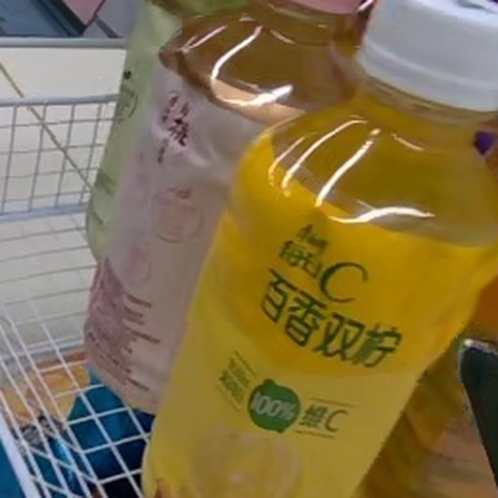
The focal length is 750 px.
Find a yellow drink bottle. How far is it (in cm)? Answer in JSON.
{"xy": [362, 238], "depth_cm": 15.3}
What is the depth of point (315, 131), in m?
0.17
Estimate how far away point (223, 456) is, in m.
0.20
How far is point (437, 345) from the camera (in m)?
0.17
